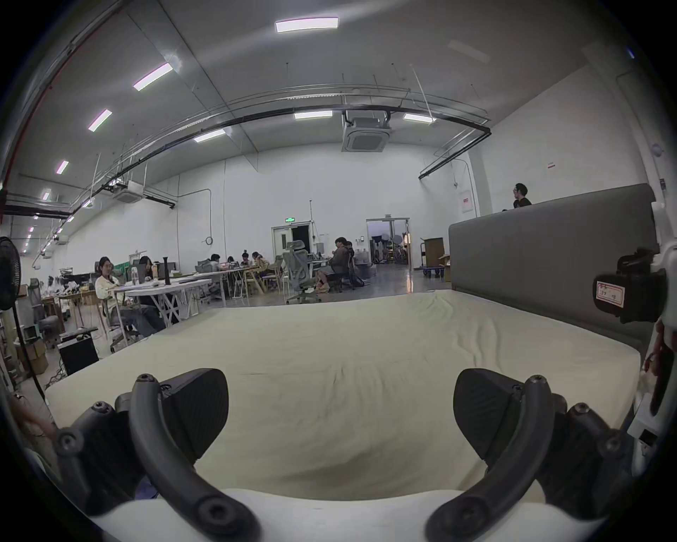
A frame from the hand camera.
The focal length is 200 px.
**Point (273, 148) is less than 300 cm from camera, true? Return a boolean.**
False

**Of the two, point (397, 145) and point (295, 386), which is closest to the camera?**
point (295, 386)

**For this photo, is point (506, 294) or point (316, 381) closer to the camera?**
point (316, 381)

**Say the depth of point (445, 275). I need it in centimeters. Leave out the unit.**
458.2

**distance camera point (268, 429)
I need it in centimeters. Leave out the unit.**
30.7

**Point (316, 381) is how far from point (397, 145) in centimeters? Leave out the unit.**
883.8

